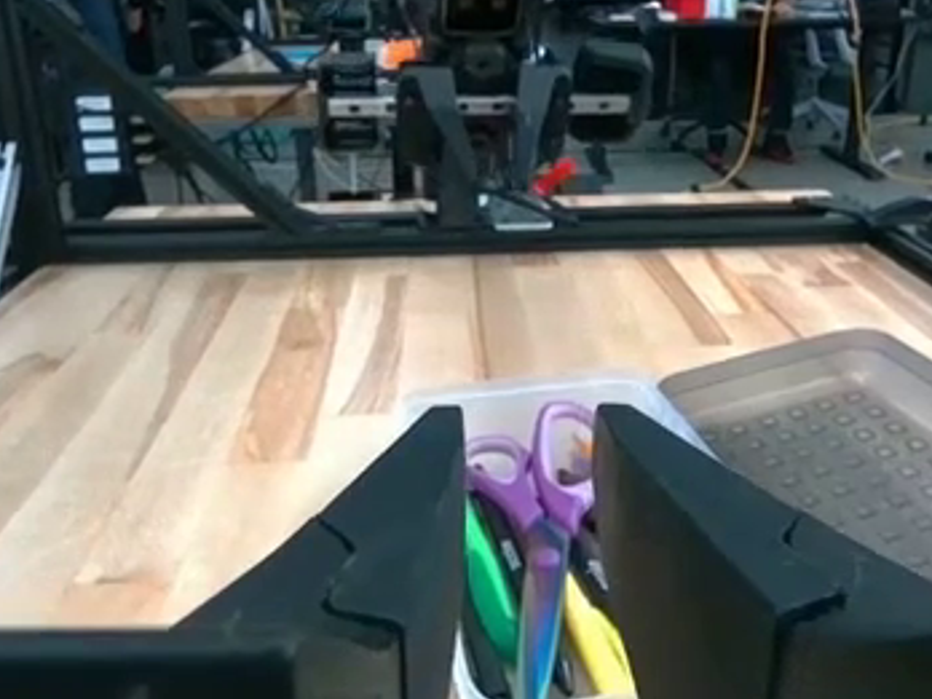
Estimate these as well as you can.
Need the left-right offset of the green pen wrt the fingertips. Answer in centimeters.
left: 0.4 centimetres
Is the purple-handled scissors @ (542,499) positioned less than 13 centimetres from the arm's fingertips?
no
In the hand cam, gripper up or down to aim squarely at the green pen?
down
